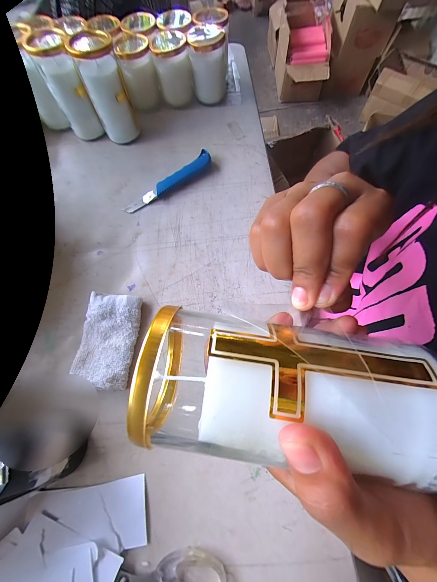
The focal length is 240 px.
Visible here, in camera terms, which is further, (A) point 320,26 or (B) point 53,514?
(A) point 320,26

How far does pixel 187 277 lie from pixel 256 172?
23.8 centimetres

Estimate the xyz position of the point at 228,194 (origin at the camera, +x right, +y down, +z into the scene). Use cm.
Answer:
(1.8, -16.9, 41.6)

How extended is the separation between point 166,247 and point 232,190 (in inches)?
6.18

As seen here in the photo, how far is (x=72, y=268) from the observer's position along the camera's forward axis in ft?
1.231

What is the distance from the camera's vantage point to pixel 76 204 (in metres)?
0.422

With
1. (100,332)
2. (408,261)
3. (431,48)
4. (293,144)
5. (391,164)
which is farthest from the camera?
(431,48)

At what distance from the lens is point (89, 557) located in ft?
0.764

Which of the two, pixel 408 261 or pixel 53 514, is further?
pixel 53 514

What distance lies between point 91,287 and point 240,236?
24.4 cm

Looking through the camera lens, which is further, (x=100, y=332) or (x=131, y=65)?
(x=131, y=65)

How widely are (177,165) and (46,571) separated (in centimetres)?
56.2

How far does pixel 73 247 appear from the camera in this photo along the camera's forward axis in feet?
1.280

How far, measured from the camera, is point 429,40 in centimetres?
149.3

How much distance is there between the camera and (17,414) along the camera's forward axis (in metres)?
0.292

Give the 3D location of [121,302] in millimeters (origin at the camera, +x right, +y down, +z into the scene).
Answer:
(-134, 16, 328)

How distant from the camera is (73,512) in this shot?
9.93 inches

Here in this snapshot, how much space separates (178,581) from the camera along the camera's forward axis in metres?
0.229

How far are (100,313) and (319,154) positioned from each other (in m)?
0.746

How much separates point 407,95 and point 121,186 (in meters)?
1.822

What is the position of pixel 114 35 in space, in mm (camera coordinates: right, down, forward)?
(-196, -482, 447)

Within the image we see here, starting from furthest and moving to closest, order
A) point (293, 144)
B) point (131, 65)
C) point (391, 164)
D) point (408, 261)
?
point (293, 144), point (131, 65), point (391, 164), point (408, 261)

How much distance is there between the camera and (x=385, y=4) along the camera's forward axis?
4.151 feet
